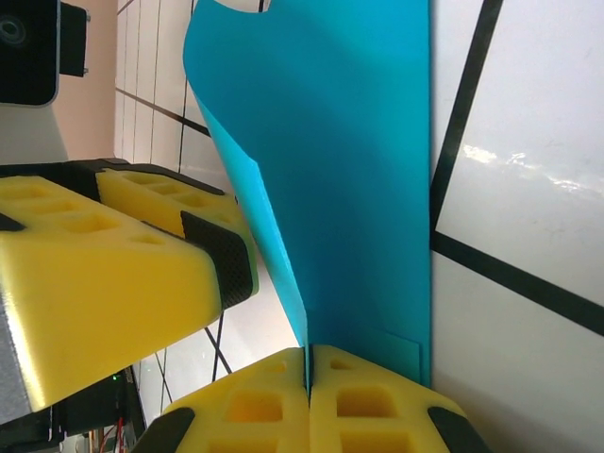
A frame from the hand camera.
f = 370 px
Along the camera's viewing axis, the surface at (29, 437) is 36.6 centimeters out.
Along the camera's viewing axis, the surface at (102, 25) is 54.4 centimeters out.
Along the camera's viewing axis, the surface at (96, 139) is 59.1 centimeters out.
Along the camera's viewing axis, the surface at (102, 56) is 55.7 centimeters out.
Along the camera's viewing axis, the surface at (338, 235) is 9.5 centimeters out.
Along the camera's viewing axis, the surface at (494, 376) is 6.6 centimeters out.
